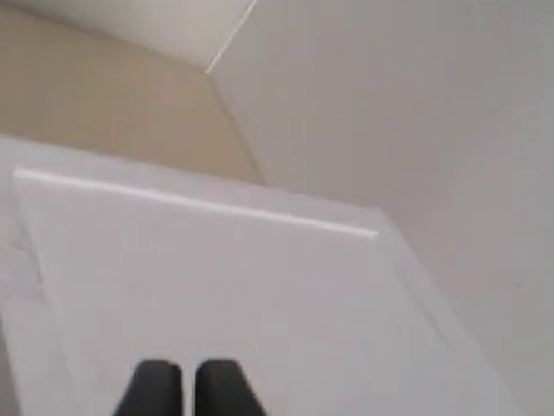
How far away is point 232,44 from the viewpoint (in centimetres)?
105.7

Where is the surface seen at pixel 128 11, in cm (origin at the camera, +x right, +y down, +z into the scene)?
(-17.6, -23.3, 100.0)

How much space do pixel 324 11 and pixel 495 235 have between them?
346 mm

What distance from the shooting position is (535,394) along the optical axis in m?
0.634

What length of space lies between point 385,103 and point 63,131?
1.006 ft

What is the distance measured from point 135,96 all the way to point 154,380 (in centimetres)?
86.0

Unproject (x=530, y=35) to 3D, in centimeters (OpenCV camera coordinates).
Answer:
(19.8, -13.6, 69.6)

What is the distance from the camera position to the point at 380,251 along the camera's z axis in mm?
459

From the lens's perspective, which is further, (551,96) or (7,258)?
(551,96)

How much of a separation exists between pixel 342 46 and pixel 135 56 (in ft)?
0.899

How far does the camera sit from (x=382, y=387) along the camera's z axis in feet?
1.215

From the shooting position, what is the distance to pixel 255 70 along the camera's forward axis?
3.292 feet

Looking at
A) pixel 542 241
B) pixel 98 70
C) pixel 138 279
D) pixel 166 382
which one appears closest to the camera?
pixel 166 382

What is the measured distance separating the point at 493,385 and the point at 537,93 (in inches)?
12.71

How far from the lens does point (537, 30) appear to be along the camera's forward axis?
2.265 feet

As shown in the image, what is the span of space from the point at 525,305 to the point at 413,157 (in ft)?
0.581

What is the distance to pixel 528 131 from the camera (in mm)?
681

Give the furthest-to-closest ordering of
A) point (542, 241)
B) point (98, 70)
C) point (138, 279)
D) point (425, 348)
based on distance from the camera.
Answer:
point (98, 70) → point (542, 241) → point (425, 348) → point (138, 279)

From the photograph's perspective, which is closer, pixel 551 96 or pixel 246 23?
pixel 551 96

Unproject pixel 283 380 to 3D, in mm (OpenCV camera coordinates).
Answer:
(2, 66, 334)

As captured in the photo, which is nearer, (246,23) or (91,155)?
(91,155)

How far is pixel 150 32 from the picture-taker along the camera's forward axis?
1.033m

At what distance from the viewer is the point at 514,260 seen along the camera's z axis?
66.9 cm
